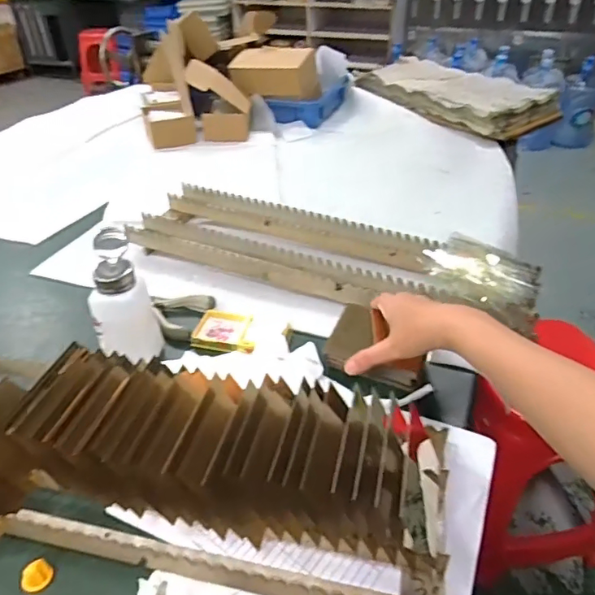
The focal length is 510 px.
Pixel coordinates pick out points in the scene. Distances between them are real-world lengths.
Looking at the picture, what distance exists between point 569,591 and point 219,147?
1160 mm

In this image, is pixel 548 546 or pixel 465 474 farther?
pixel 548 546

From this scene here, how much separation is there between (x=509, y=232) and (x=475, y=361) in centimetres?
42.4

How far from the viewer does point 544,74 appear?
96.16 inches

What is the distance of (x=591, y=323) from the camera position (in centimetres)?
164.3

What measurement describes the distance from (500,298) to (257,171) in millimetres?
548

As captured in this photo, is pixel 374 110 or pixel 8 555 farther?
pixel 374 110

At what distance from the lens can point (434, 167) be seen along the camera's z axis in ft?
3.130

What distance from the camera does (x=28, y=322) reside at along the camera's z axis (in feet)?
2.301

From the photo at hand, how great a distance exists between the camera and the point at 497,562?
103.8 centimetres

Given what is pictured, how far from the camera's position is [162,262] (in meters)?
0.739

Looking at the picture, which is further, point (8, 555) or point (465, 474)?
point (465, 474)

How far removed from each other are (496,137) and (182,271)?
0.733m

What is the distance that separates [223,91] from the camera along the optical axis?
109.2cm

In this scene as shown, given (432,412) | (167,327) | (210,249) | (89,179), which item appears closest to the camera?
(432,412)

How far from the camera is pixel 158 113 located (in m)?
1.102

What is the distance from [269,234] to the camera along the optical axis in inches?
28.87

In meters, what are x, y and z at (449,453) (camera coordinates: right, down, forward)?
(0.144, 0.148, 0.479)

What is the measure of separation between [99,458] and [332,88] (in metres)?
1.089

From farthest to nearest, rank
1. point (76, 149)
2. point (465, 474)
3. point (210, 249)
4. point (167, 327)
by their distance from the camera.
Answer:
1. point (76, 149)
2. point (210, 249)
3. point (167, 327)
4. point (465, 474)

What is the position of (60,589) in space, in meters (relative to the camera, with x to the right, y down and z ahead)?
(-0.187, 0.231, 0.401)

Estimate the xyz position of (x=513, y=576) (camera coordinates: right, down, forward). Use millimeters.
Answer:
(445, 576, 1046)

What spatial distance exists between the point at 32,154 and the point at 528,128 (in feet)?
3.495
